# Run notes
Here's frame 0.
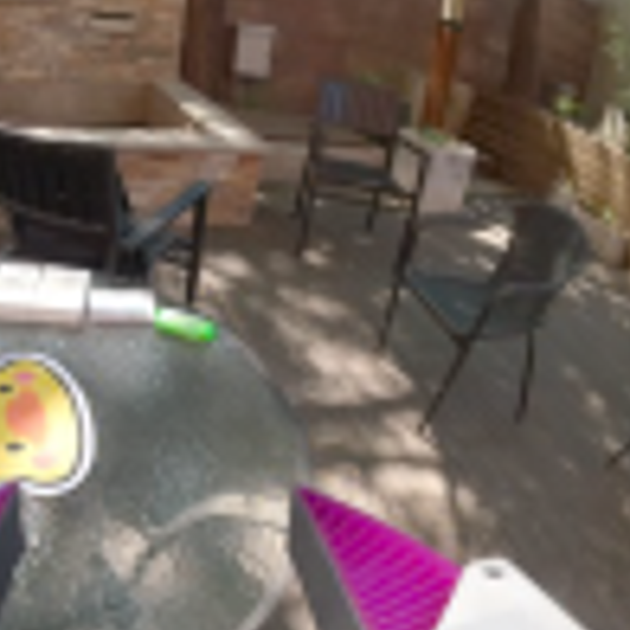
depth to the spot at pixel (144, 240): 1.35 m
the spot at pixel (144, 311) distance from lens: 0.84 m
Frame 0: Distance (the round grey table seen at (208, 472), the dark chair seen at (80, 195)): 0.87 m
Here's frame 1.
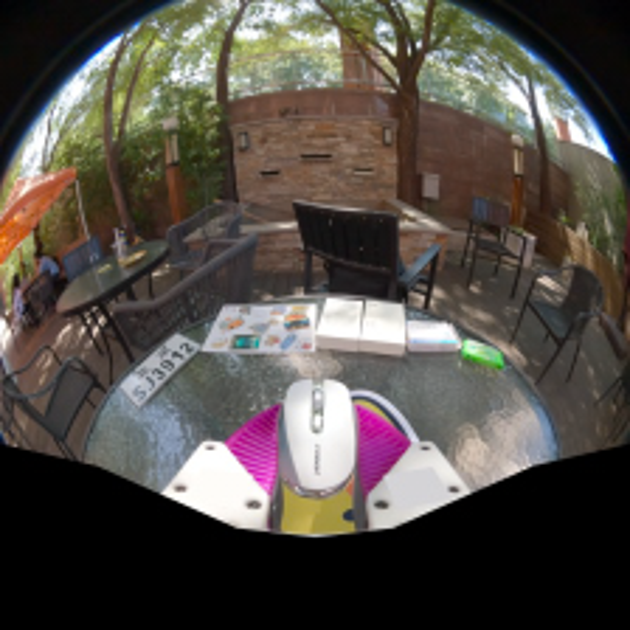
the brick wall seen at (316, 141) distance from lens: 3.06 m
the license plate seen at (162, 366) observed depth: 0.38 m
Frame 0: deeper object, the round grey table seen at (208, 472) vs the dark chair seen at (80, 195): the dark chair
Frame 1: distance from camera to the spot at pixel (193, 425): 0.29 m
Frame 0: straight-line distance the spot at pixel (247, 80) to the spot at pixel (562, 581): 4.42 m
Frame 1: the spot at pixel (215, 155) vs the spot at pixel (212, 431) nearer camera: the spot at pixel (212, 431)
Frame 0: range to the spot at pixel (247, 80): 4.58 m
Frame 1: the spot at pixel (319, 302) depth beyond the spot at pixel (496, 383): 0.22 m
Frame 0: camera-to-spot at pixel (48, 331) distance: 0.76 m
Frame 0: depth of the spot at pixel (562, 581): 1.48 m
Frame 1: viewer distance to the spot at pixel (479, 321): 1.60 m
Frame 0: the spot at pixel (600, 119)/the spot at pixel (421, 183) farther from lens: the spot at pixel (600, 119)
